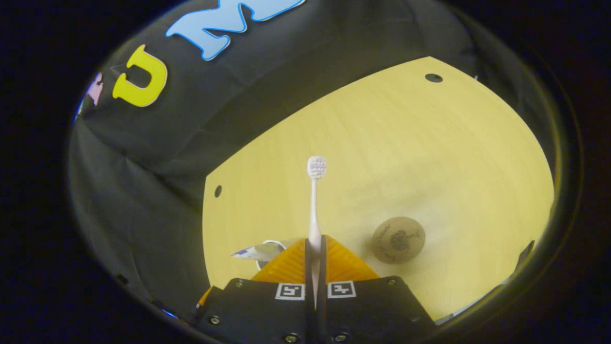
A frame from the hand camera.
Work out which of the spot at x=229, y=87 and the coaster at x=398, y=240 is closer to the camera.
coaster at x=398, y=240

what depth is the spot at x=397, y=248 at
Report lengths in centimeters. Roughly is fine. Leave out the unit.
22

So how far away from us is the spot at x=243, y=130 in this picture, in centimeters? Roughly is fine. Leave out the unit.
61

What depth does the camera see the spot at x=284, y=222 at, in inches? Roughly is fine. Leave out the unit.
15

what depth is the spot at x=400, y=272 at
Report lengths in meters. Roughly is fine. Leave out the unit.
0.20

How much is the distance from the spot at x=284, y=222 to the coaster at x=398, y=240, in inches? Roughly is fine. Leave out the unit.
10

